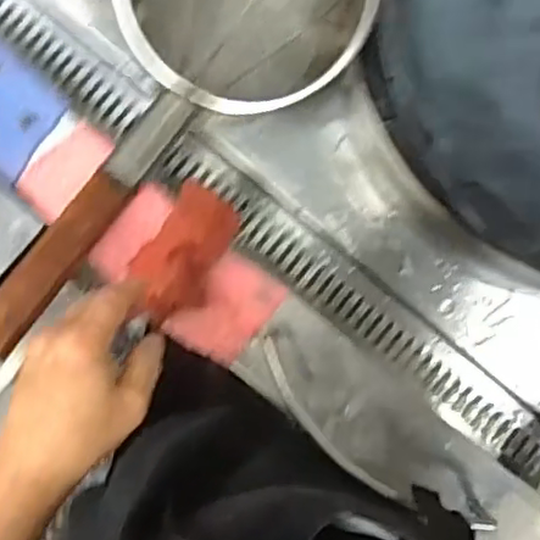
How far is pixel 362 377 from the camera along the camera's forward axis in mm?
646

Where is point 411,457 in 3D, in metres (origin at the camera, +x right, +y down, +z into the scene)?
(0.118, 0.156, 0.616)

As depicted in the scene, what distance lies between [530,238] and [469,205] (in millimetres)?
52

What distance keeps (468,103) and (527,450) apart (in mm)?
369

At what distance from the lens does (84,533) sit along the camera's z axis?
0.736 m

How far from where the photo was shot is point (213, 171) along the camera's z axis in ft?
2.383

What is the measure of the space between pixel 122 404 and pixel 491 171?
1.053 feet

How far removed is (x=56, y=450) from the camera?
41.0 centimetres

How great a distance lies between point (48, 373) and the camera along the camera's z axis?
16.68 inches

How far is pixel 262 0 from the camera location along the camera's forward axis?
703 mm

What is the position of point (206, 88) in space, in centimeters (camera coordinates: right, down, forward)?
(-6.0, -17.3, 69.6)

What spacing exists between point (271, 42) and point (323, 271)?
228 mm

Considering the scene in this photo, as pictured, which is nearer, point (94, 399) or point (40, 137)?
point (94, 399)

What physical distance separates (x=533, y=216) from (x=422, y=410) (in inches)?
7.87

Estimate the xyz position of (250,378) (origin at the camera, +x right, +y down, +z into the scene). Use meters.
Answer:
(-0.016, 0.093, 0.640)

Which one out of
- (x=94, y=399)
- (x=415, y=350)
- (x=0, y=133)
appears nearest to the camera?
(x=94, y=399)

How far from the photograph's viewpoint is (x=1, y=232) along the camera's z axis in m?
0.690

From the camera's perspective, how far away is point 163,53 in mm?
715

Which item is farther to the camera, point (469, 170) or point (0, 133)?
point (0, 133)

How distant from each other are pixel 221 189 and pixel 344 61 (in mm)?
173

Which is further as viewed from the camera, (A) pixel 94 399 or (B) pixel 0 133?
(B) pixel 0 133

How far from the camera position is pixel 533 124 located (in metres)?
0.575

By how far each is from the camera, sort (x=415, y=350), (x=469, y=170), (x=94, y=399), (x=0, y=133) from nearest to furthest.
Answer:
(x=94, y=399) → (x=469, y=170) → (x=0, y=133) → (x=415, y=350)
